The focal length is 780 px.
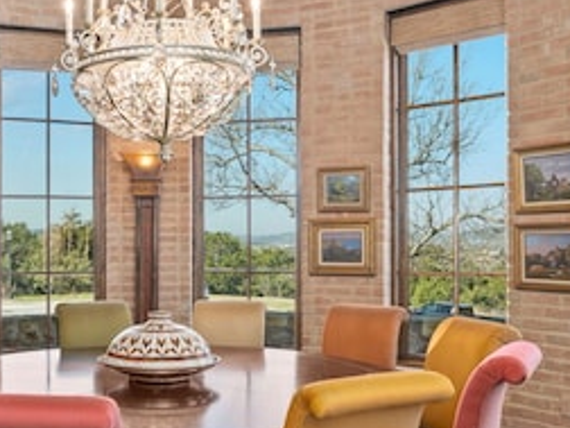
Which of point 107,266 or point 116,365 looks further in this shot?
point 107,266

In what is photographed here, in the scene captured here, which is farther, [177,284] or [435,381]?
[177,284]

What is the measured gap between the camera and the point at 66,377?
2889mm

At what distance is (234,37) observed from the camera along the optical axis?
3.11 m

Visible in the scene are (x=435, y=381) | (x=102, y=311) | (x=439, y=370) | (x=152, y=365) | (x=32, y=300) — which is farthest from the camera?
(x=32, y=300)

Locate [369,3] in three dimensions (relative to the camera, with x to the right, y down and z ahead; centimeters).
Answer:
(53, -139, 537)

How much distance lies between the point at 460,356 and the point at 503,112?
93.5 inches

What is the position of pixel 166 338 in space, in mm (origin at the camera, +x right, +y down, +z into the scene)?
(-431, 446, 2741)

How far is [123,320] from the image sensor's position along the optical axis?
4083 millimetres

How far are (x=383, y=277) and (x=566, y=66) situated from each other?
1673 millimetres

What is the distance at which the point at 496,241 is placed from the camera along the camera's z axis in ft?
16.7

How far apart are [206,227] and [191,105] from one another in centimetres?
272

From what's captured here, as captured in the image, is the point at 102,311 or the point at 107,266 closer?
the point at 102,311

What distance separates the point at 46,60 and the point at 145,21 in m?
2.47

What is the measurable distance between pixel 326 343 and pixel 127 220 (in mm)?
2193

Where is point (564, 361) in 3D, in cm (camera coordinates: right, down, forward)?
(150, 82, 456)

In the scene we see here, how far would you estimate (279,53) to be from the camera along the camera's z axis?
5599 millimetres

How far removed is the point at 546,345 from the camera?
183 inches

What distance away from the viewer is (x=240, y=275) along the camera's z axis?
5.67 m

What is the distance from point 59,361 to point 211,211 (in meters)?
2.57

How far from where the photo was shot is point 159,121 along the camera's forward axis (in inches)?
120

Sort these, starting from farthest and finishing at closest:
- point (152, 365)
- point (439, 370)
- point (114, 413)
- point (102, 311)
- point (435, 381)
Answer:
point (102, 311), point (439, 370), point (152, 365), point (435, 381), point (114, 413)

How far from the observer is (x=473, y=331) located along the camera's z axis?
312 cm
